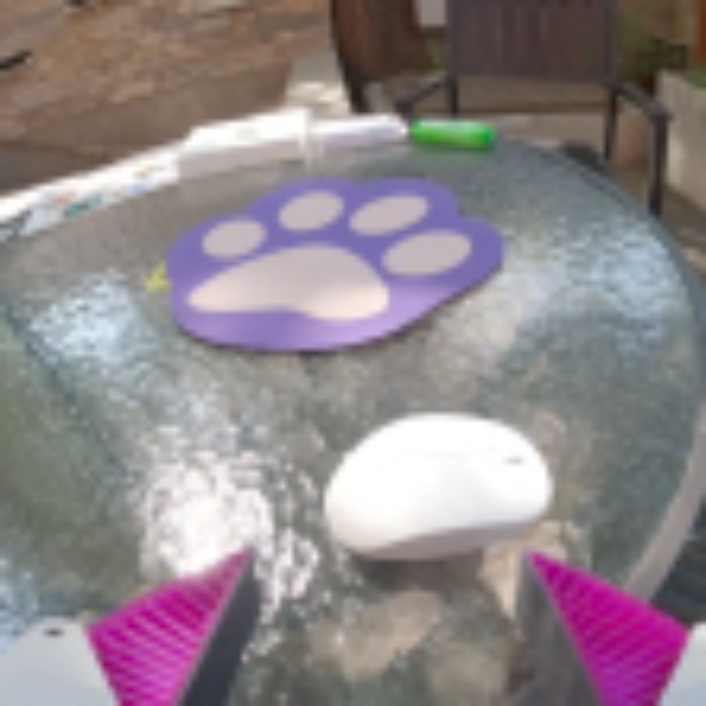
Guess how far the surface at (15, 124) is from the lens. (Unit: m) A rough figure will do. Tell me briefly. From where the picture was taken, the surface at (15, 124) is about 3.0 m away.
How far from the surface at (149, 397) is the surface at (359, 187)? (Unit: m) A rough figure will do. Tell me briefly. The distance of the surface at (359, 187) from the surface at (149, 397) is about 0.3 m.
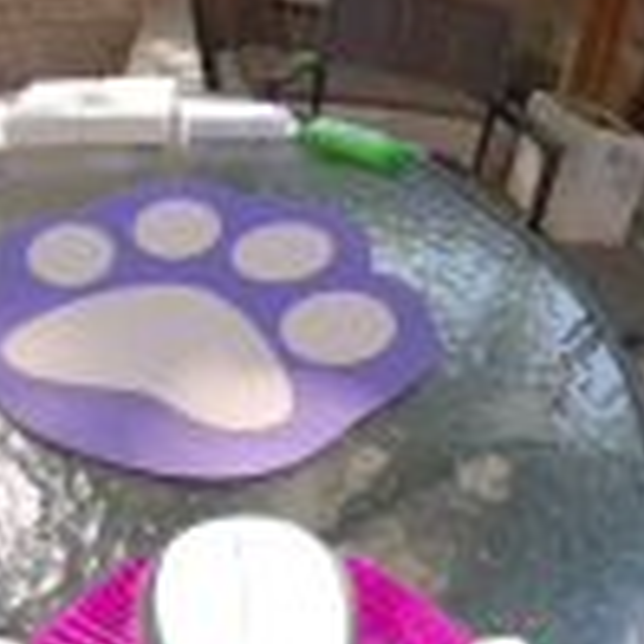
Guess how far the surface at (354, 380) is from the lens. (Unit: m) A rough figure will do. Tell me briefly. From where the picture was taken, the surface at (354, 380) is about 0.3 m away.
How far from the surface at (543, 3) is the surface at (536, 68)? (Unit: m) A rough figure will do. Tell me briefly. The distance of the surface at (536, 68) from the surface at (543, 3) is about 0.7 m.
